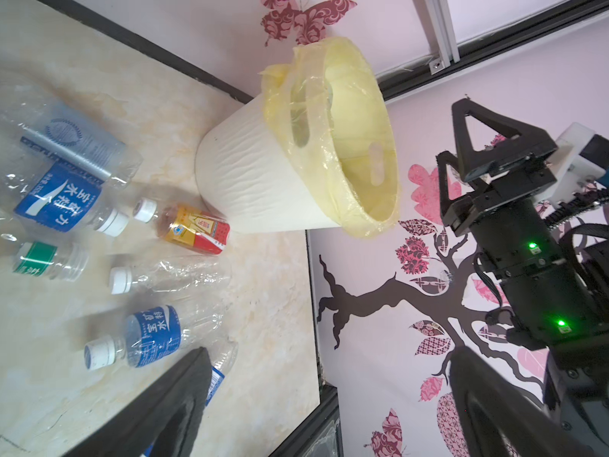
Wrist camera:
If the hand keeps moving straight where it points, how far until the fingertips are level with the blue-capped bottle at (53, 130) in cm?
22.7 centimeters
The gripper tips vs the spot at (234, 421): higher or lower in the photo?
higher
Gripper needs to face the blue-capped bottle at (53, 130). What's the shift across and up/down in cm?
left by 29.3 centimeters, then up by 4.2 centimeters
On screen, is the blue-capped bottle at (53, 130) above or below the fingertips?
above
